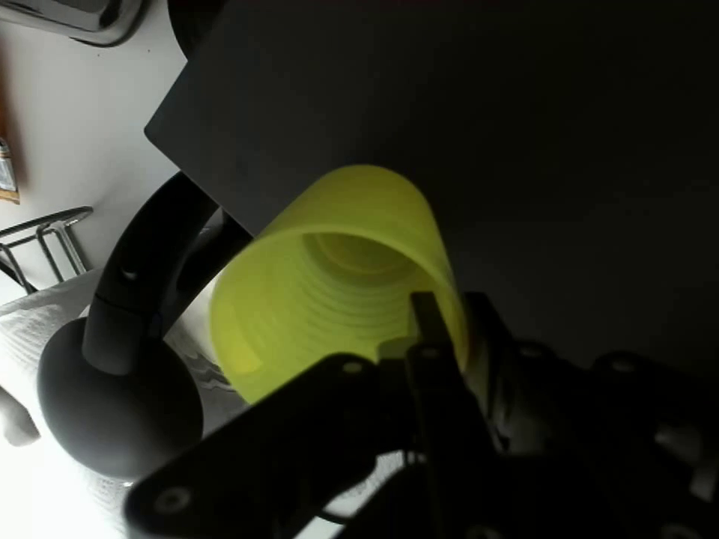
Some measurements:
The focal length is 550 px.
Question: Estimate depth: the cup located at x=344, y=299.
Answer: 22.1 centimeters.

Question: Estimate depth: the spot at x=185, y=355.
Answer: 49.5 centimeters.

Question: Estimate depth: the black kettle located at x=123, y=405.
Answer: 32.7 centimeters.

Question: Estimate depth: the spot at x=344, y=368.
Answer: 11.9 centimeters.

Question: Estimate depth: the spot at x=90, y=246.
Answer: 53.1 centimeters.

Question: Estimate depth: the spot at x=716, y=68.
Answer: 19.8 centimeters.

